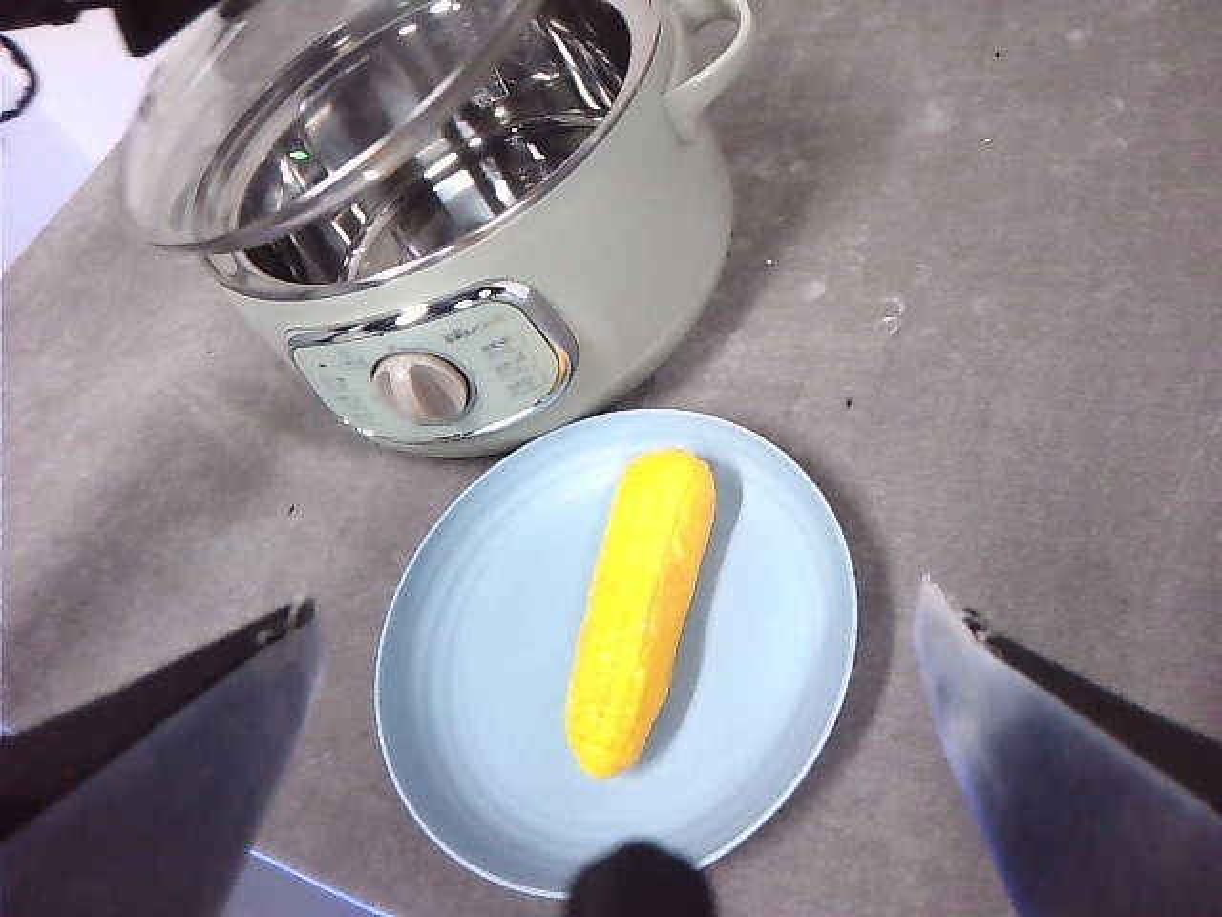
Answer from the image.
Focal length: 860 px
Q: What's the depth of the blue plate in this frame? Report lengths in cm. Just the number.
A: 32.2
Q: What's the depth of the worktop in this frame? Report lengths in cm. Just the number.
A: 36.7
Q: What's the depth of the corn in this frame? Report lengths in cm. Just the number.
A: 32.1
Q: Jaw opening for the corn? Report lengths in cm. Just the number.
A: 3.8
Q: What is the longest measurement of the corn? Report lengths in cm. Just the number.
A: 13.1
